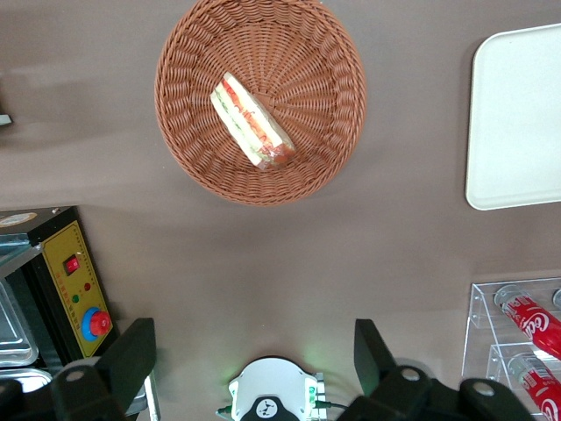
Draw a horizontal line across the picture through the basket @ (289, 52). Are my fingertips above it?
no
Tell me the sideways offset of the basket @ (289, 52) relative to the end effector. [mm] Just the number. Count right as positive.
24
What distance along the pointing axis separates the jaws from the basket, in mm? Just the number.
359
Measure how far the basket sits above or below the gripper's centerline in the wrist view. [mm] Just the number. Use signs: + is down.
-227
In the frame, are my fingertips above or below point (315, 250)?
below
